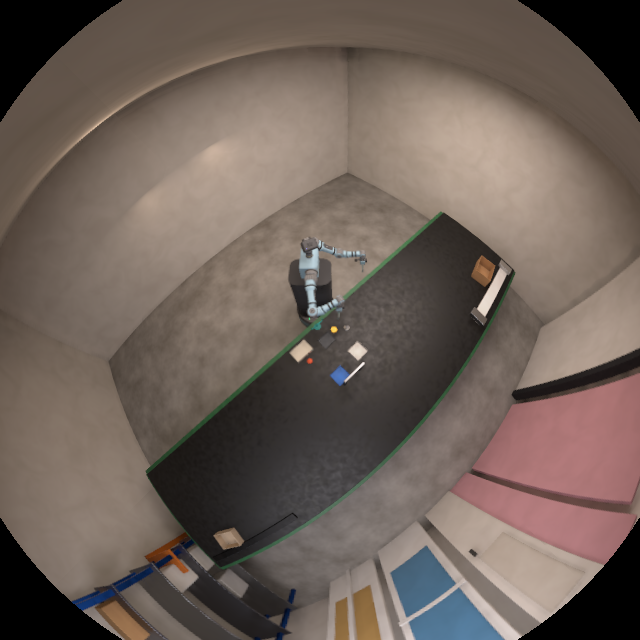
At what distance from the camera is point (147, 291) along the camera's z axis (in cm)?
302.9

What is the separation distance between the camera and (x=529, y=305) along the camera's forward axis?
290.9cm

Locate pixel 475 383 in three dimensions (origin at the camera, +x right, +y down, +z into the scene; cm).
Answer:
(217.8, 88.9, 256.9)

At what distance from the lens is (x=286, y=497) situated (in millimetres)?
1541

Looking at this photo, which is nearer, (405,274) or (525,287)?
(405,274)

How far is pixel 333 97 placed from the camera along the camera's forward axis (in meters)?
2.60

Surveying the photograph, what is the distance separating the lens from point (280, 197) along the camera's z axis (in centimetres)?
381.1

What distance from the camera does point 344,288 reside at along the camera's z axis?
3.25 meters

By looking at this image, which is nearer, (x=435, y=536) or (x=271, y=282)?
(x=435, y=536)

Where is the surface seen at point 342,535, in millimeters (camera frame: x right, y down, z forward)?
(285, 2730, 1937)

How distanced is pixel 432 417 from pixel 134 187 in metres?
4.81

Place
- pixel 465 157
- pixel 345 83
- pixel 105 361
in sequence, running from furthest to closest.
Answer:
pixel 105 361 > pixel 345 83 > pixel 465 157

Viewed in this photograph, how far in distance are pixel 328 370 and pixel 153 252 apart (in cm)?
308.0

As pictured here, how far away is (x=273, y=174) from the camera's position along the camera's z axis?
3.29 m

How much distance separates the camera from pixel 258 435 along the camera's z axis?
177.7 cm

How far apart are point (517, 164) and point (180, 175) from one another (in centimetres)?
454.4

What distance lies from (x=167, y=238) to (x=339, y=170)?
12.325 ft

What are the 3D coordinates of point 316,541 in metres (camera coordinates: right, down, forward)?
(-0.045, 2.839, 1.914)

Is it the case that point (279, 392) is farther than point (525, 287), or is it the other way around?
point (525, 287)

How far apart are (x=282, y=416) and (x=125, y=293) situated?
10.449 feet

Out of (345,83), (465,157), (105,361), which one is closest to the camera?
(465,157)

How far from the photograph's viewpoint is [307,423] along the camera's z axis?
70.99 inches

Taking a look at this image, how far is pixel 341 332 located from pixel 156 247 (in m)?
2.99
